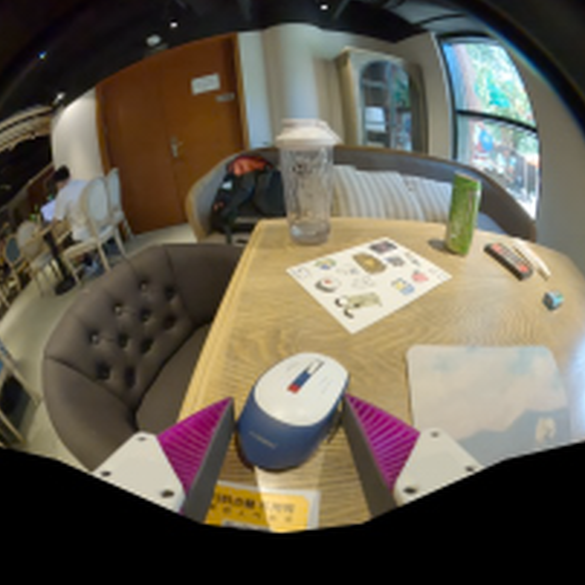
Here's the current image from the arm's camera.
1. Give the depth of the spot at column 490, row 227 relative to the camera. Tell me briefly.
The spot at column 490, row 227 sits about 39.8in away.
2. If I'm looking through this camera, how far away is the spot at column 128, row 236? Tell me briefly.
That's 110.6in.
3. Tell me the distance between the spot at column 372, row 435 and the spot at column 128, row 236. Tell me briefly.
Best guess: 141.5in.
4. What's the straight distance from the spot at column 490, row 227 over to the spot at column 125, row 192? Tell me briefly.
Close to 148.5in.
